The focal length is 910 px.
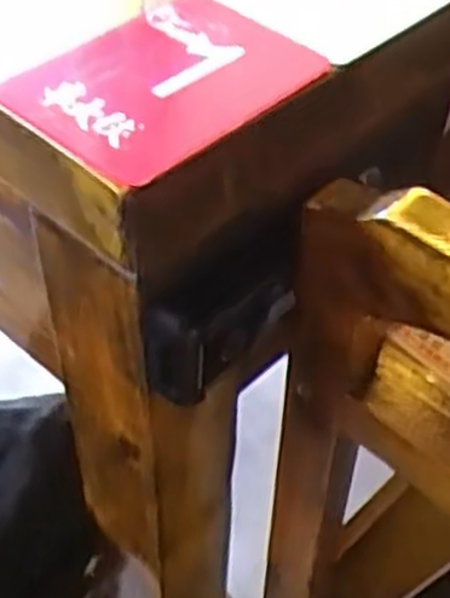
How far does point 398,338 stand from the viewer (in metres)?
0.443

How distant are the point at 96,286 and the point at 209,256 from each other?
49 millimetres

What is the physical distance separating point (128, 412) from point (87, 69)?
0.551 ft

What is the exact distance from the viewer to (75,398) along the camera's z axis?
0.485 m

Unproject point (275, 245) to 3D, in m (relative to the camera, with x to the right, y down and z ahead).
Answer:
(0.022, -0.023, 0.398)

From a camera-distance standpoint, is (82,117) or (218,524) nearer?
(82,117)

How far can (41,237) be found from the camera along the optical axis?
40.3 cm

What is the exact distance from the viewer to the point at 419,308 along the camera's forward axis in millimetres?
348

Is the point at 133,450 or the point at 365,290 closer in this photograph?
the point at 365,290

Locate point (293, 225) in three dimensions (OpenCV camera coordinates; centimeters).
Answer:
(3.0, -3.2, 39.1)

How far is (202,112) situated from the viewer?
1.124 ft

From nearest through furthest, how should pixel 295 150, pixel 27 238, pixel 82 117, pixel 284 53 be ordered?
pixel 82 117 → pixel 284 53 → pixel 27 238 → pixel 295 150

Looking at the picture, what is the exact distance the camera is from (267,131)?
0.454 m

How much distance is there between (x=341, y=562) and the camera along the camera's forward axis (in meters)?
0.674

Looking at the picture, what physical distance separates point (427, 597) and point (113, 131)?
0.436 meters

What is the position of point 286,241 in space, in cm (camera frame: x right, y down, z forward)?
(2.7, -2.5, 39.7)

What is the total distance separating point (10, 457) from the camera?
1.827 feet

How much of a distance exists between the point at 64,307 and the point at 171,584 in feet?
0.711

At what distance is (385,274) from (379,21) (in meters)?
0.134

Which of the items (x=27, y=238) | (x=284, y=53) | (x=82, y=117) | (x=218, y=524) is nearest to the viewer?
(x=82, y=117)

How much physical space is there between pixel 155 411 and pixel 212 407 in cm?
5.8

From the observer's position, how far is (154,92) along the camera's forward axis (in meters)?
0.353

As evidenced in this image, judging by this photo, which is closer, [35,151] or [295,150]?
[35,151]
